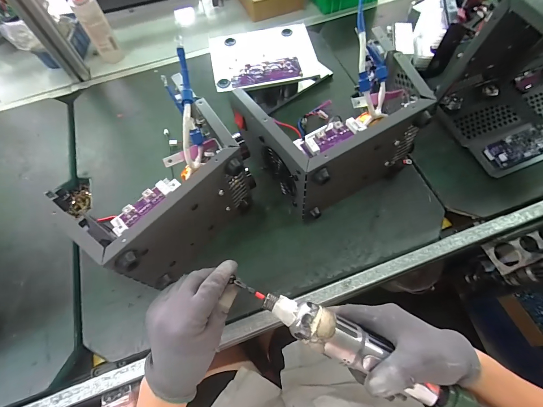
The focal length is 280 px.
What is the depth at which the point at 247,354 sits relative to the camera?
60.7 centimetres

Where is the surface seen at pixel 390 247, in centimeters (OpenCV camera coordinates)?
(18.5, 6.9, 43.3)

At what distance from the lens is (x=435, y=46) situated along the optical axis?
1.742 feet

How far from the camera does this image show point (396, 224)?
44.8cm

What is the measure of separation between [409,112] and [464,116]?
25.5 centimetres

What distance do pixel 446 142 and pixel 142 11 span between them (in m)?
0.84

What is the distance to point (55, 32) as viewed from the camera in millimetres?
566

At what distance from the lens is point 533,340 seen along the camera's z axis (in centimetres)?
75.0

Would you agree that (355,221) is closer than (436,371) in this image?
No

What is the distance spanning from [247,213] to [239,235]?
4.0 cm

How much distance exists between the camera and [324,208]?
46.2 centimetres

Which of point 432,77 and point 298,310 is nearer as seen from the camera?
point 298,310

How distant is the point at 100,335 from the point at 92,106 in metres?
0.48

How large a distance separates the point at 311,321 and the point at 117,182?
1.424 ft

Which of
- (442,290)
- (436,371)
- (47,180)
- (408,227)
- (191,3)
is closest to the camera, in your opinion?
(436,371)

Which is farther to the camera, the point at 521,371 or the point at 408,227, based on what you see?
the point at 521,371

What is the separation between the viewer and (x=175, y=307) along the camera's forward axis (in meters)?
0.28

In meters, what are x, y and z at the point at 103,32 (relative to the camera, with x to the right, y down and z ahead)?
(-0.374, -0.381, 0.620)

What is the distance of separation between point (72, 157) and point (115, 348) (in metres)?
0.38

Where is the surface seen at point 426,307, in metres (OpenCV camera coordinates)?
(0.589, 0.395, 1.055)

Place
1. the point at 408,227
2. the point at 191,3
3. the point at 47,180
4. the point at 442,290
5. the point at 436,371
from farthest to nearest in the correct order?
1. the point at 442,290
2. the point at 191,3
3. the point at 47,180
4. the point at 408,227
5. the point at 436,371

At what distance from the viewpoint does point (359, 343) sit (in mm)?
269

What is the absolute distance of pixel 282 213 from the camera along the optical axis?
47.3 centimetres
